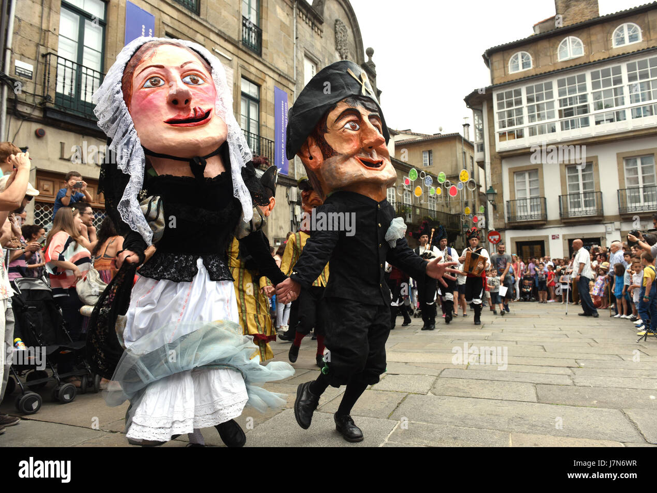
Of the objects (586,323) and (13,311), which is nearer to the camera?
(13,311)

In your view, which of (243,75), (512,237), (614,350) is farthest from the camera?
(512,237)

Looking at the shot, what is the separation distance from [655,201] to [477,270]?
16.1m

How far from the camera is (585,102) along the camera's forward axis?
808 inches

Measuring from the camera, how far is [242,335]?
2280 mm

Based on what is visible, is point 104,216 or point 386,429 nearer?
point 386,429

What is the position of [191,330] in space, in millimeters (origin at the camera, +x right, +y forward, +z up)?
(-680, 2143, -417)

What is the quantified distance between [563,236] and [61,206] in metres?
21.3

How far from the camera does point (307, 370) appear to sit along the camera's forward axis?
470cm

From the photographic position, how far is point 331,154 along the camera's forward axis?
2.75 meters

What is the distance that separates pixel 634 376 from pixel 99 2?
37.9 ft

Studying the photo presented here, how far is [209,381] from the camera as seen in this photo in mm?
2128

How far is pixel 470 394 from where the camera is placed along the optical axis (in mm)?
3508

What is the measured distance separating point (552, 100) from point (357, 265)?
22703 mm

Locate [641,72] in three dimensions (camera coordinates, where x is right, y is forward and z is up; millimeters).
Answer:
(14120, 19479, 7851)

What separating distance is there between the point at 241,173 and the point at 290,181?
1231 centimetres

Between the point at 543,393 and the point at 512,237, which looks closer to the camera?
the point at 543,393

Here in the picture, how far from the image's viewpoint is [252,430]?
108 inches

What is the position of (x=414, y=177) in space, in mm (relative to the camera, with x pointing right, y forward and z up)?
(2960, 14920, 2399)

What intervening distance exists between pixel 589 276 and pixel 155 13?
12.1m

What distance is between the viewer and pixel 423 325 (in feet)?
28.1

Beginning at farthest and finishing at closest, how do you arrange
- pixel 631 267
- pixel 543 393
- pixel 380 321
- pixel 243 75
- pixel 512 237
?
1. pixel 512 237
2. pixel 243 75
3. pixel 631 267
4. pixel 543 393
5. pixel 380 321

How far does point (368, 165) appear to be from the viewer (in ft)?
8.97
